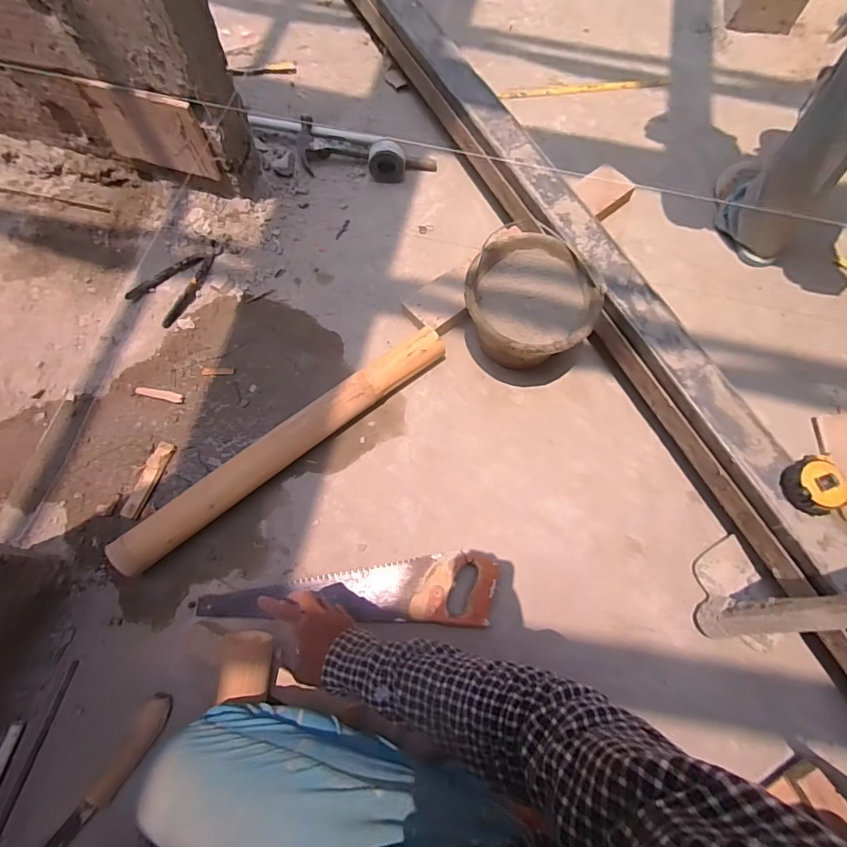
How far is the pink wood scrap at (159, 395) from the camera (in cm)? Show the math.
Opposite edges: (134, 388), (184, 400)
Real size ≈ 9.8 cm
Apparent size = √((184 - 134)² + (400 - 388)²) = 51 px
Focal length ≈ 460 px
Distance from the camera = focal length × real size / apparent size = 460 × 9.8 / 51 = 88.4 cm
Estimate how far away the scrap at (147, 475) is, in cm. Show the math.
Opposite edges: (168, 442), (126, 518)
Real size ≈ 15.8 cm
Apparent size = √((168 - 126)² + (518 - 442)²) = 87 px
Distance from the camera = focal length × real size / apparent size = 460 × 15.8 / 87 = 83.5 cm
